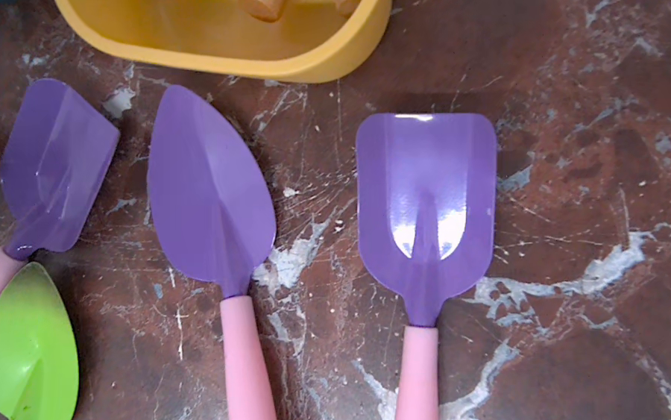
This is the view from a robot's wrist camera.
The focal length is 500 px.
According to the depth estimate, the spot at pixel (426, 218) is 25.3 centimeters from the camera.
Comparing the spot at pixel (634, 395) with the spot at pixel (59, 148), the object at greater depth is the spot at pixel (59, 148).
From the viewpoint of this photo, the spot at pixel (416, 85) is 26.7 centimeters away.
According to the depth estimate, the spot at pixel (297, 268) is 28.6 centimeters from the camera.
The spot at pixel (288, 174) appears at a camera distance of 28.8 centimeters.
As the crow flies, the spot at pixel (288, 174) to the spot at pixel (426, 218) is 8.4 centimeters.
